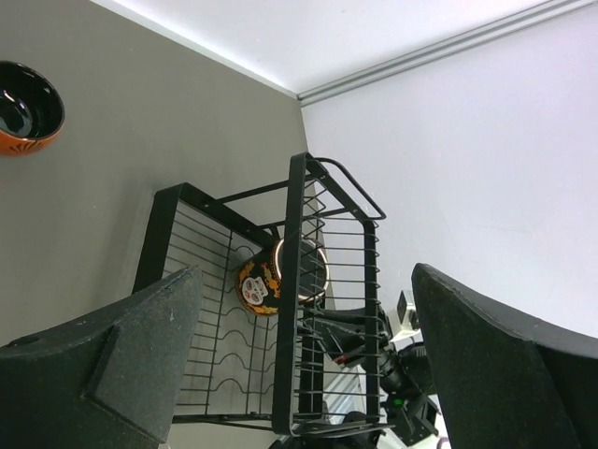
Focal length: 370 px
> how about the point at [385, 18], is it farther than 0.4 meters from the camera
yep
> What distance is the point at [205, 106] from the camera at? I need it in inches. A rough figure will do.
25 inches
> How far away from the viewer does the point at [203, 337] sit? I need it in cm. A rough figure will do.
51 centimeters
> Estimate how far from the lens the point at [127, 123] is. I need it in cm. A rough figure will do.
48 centimeters
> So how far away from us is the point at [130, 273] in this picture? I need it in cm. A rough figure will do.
45 centimeters
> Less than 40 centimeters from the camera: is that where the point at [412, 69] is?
nope
